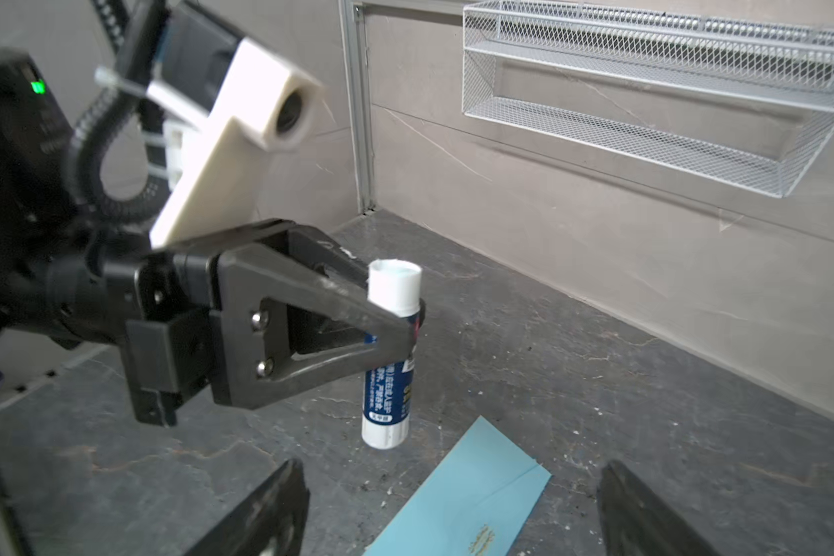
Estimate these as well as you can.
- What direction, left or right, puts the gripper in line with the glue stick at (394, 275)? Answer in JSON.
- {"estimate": "left"}
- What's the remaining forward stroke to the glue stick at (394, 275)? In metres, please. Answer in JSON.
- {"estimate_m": 0.073}
